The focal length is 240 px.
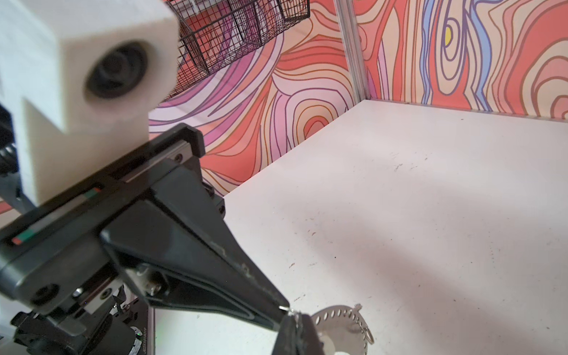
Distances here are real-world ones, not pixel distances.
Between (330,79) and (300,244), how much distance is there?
522 millimetres

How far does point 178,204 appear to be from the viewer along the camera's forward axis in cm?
10.9

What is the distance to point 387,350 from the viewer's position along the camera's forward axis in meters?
0.240

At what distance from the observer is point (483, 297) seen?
24.2 cm

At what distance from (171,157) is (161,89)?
61 millimetres

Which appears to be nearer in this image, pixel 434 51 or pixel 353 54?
pixel 434 51

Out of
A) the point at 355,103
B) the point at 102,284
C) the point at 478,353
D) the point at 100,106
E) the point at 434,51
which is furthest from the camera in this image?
the point at 355,103

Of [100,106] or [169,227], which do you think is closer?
[100,106]

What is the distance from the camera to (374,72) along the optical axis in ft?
2.365

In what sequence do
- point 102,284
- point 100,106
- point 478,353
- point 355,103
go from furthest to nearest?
point 355,103 → point 478,353 → point 102,284 → point 100,106

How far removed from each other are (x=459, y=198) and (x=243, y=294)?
369mm

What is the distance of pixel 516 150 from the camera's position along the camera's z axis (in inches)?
14.60

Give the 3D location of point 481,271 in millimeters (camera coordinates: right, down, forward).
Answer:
(224, 100, 260)

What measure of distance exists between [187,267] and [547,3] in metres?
0.589

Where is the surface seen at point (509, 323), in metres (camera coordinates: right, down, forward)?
(0.216, 0.131, 0.217)

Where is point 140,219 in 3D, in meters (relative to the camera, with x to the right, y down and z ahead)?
(-0.058, 0.016, 0.100)

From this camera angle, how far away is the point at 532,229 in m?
0.272

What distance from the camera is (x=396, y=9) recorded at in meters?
0.578

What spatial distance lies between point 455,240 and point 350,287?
0.148 meters

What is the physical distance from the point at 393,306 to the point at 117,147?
299 millimetres

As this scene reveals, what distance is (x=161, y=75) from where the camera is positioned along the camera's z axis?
0.078 metres

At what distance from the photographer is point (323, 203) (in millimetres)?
462

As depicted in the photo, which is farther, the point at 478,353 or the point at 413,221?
the point at 413,221
